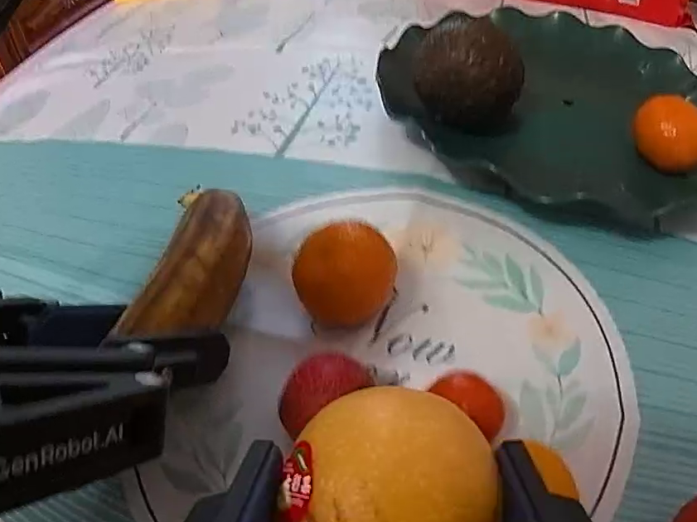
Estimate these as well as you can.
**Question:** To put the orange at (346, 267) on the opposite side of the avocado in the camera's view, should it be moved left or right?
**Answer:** Right

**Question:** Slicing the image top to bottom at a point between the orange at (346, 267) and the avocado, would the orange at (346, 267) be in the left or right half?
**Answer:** Left

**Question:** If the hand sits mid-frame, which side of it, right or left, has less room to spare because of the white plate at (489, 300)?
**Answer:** Right

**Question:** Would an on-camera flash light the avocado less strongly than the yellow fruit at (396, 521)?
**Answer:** Yes

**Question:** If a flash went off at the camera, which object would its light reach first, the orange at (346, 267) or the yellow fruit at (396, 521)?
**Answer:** The yellow fruit

